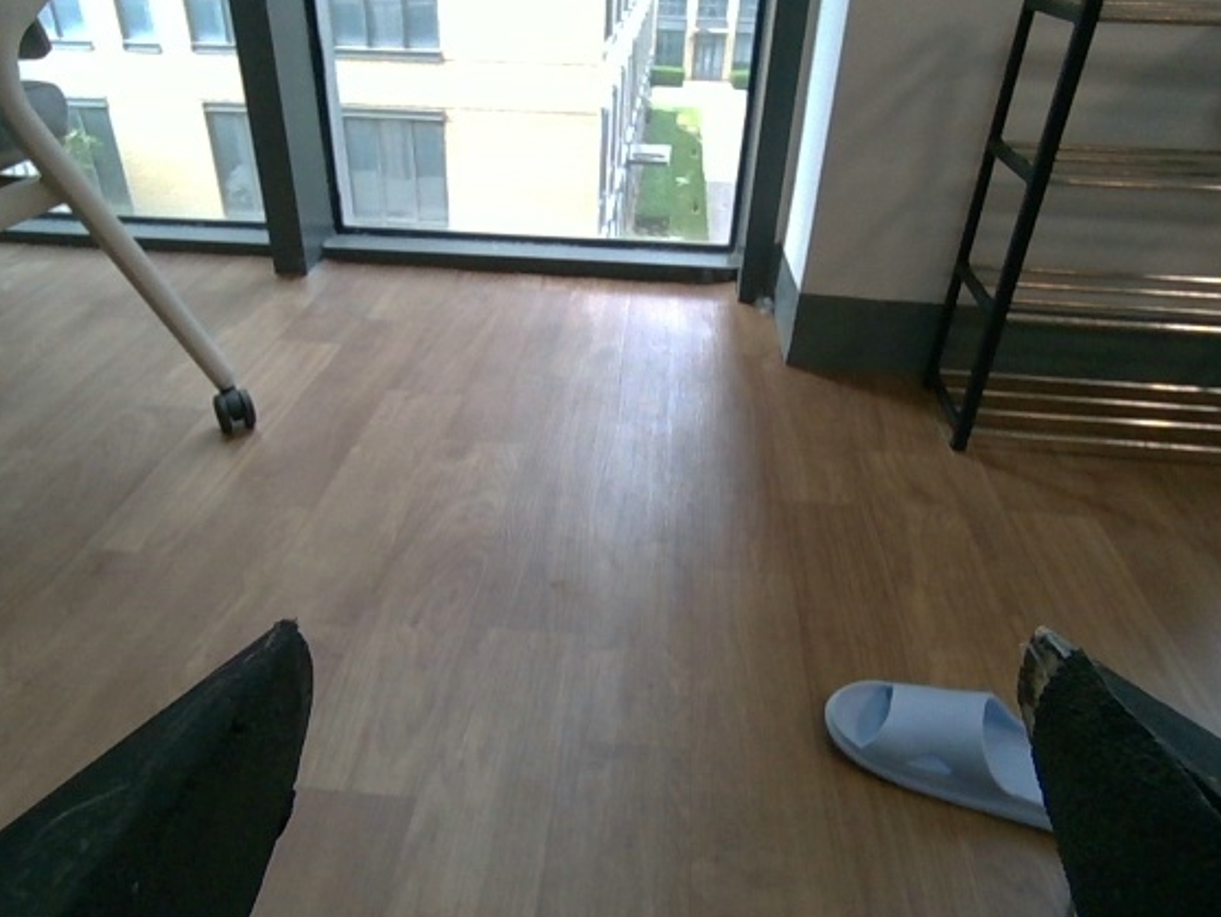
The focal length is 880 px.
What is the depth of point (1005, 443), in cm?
109.1
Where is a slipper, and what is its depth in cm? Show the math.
Position in the image: (942, 740)
Edges: (929, 795), (961, 690)
Size in pixels = sqrt((961 - 929)^2 + (795 - 690)^2) = 110 px
Actual size: about 8.1 cm
Distance = focal length * actual size / size in pixels = 880 * 8.1 / 110 = 64.8 cm
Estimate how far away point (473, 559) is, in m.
0.906
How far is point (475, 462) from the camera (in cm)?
106.5
